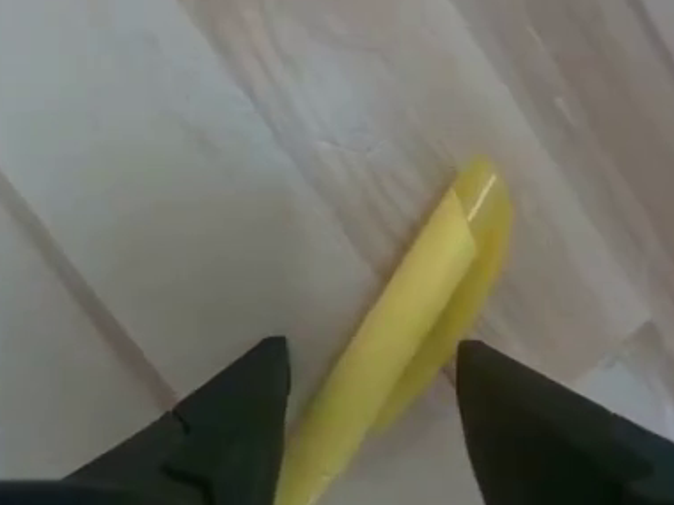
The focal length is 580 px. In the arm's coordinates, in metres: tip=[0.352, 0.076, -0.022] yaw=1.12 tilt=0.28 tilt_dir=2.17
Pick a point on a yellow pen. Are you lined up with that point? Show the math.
Yellow pen: at (414, 323)
Spot straight below the gripper: (373, 362)
Offset right in the image ≈ 0.005 m
Offset up in the image ≈ 0.010 m
Image right, in the arm's axes = (cos(yaw), sin(yaw)) = (cos(1.12), sin(1.12)) = (0.436, 0.900)
Image up, in the arm's axes = (-sin(yaw), cos(yaw)) = (-0.900, 0.436)
Move = offset right × image right + offset up × image up = 0.005 × (0.436, 0.900) + 0.010 × (-0.900, 0.436) = (-0.007, 0.009) m
Goal = tip + move = (0.352, 0.076) + (-0.007, 0.009) = (0.345, 0.085) m
Distance to move = √((-0.007)² + 0.009²) = 0.011 m
Lined up (within 0.02 m)? 0.011 < 0.02, so yes
